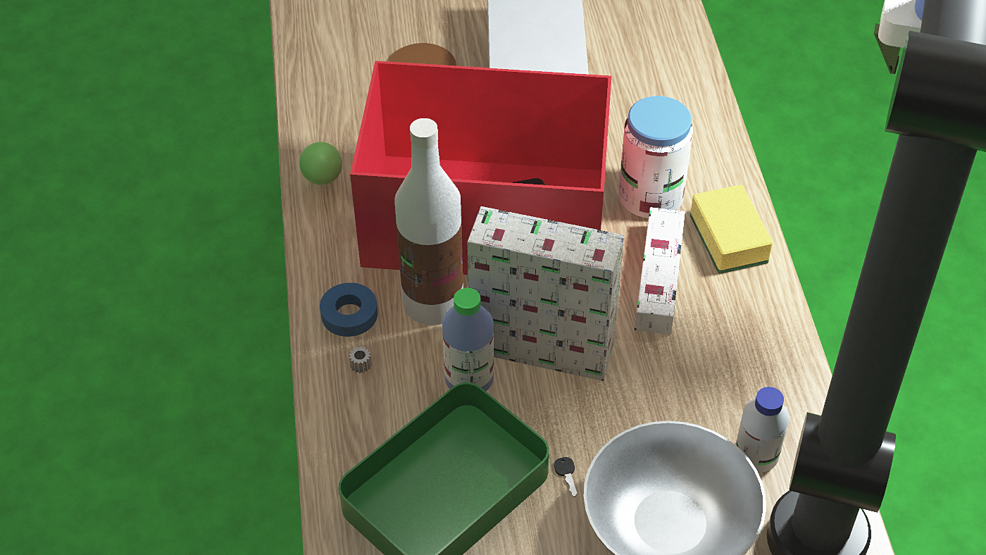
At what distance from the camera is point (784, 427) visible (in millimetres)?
1636

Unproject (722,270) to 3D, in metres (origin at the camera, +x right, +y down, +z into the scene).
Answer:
(0.289, -0.009, 1.875)

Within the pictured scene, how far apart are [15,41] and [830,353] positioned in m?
1.922

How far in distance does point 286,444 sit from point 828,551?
4.247 ft

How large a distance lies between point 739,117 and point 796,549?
2.285 feet

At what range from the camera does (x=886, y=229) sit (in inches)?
50.30

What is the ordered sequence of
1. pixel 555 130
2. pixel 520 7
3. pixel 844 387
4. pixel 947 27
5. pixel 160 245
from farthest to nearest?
1. pixel 160 245
2. pixel 520 7
3. pixel 555 130
4. pixel 844 387
5. pixel 947 27

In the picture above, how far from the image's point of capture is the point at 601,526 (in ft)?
5.298

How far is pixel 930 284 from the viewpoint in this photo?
4.298 ft

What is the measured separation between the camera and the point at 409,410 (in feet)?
5.731

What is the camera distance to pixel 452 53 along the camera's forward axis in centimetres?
214.7

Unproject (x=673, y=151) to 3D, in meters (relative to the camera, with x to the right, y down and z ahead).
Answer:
(0.224, -0.156, 1.842)

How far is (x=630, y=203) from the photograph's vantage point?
1.928 metres

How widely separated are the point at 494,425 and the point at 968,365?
1.358 m

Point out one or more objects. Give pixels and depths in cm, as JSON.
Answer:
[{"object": "box", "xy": [660, 271], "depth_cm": 183.4}, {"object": "ball", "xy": [320, 163], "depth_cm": 193.8}]

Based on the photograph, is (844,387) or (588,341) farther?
(588,341)

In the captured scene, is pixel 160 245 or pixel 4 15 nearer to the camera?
pixel 160 245

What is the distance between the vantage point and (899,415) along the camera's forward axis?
8.825 feet
